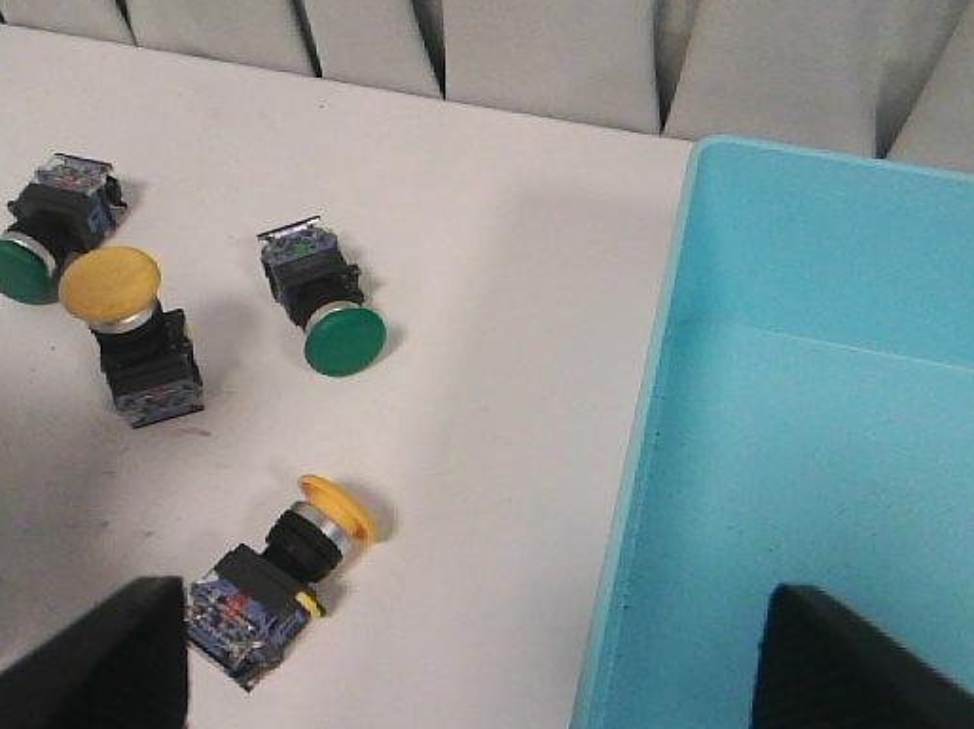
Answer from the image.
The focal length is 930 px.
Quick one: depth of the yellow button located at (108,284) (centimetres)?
36.7 centimetres
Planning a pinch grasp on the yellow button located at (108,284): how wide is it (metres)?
0.038 metres
